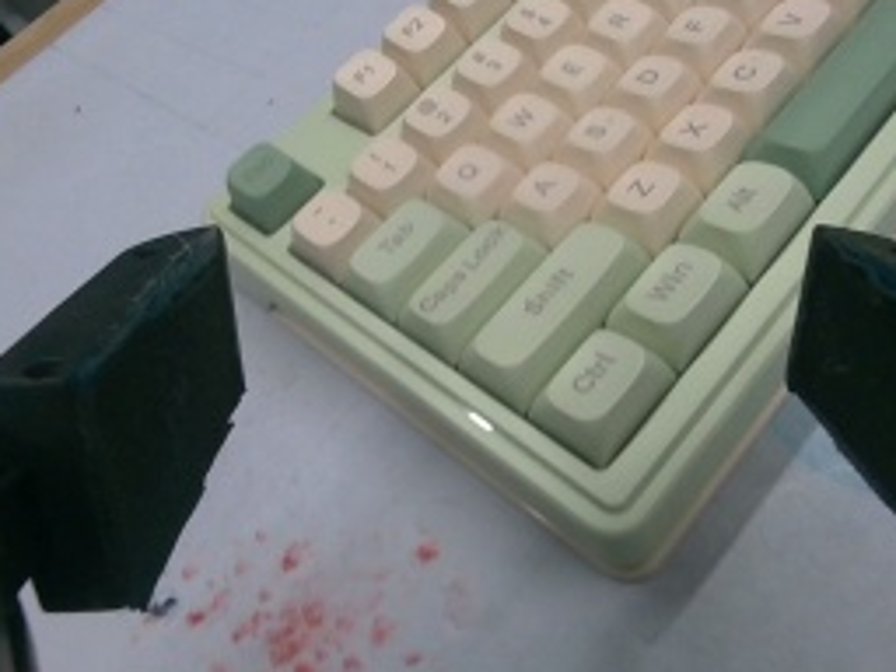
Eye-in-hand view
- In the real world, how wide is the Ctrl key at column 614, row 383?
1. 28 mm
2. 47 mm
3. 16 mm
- 3. 16 mm
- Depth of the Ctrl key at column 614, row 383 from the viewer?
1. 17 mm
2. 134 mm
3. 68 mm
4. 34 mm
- 2. 134 mm
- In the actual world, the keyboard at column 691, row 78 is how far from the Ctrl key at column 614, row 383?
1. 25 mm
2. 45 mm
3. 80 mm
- 3. 80 mm
